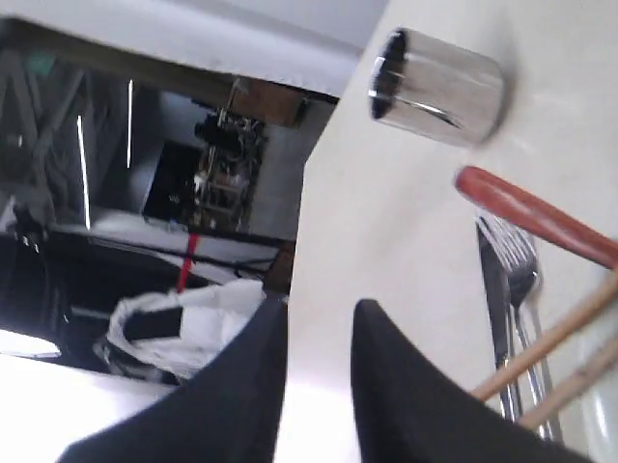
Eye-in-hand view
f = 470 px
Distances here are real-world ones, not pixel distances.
What is the Euclidean distance between the point at x=38, y=143 and the point at x=393, y=197? Roughly 156.5 inches
How much is the distance from the point at x=608, y=185 to the point at x=396, y=433? Roughly 9.1 inches
Based on this photo, what's the distance between the point at x=451, y=117 and the point at x=534, y=204? Roughly 6.7 inches
